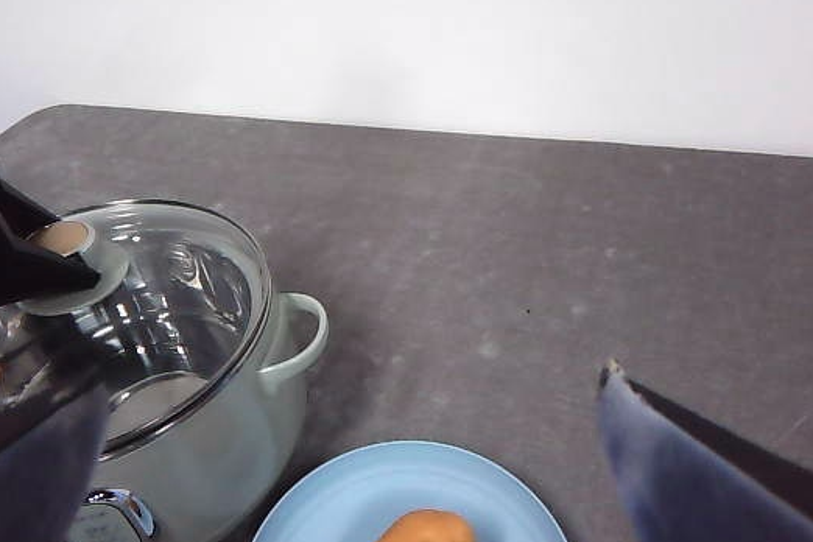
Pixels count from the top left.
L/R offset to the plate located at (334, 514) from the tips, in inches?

0.5 in left

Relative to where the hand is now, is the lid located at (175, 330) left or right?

Left

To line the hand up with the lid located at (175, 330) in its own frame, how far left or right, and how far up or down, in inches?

5.5 in left, 7.3 in down

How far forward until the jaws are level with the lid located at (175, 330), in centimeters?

Approx. 37.7 cm

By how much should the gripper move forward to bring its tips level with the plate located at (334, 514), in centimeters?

Approx. 25.8 cm

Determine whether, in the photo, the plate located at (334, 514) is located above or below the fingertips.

Below

